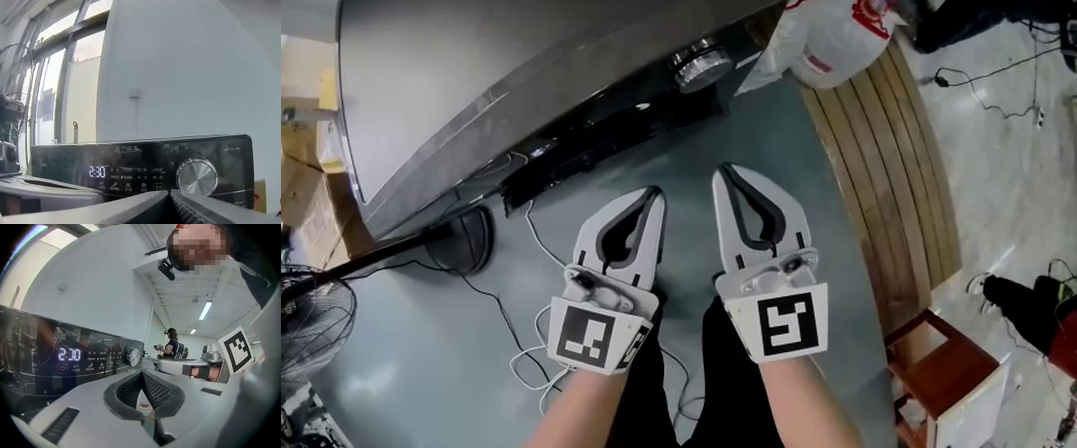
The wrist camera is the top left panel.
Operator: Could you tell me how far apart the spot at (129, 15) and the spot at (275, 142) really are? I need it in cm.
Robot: 189.1
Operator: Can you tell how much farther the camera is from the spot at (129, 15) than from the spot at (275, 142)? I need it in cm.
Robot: 70.9
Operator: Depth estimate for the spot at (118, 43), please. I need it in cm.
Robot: 131.6
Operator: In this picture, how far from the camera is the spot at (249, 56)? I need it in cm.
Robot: 84.5
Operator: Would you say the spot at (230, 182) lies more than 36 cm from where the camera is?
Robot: No.
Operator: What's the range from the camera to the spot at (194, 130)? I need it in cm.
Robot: 90.8
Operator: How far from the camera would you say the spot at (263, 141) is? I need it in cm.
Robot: 69.8
